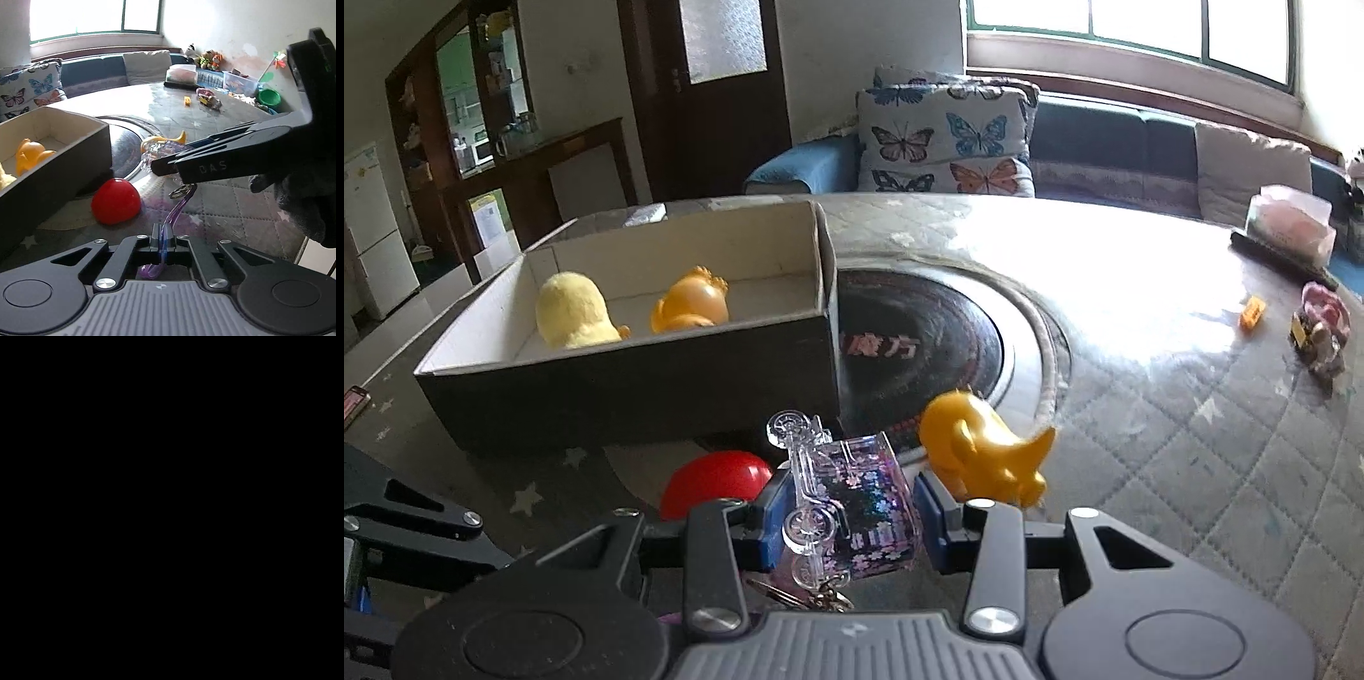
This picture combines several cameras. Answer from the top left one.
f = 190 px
Measured point to point, the red ball near x=115, y=201 and the spot at x=23, y=67 are 69.9 inches apart.
With the red ball near x=115, y=201 set to zero depth, the spot at x=23, y=67 sits at 37.1 inches.
The camera sees the spot at x=154, y=71 at a depth of 78.1 inches.
A string stretched from the spot at x=169, y=112 to the spot at x=270, y=106 would measure 66.4 inches.
From the lens, the spot at x=169, y=112 is about 19.0 inches away.
The range offset of the spot at x=249, y=56 beyond the spot at x=76, y=190 is 62.8 inches.
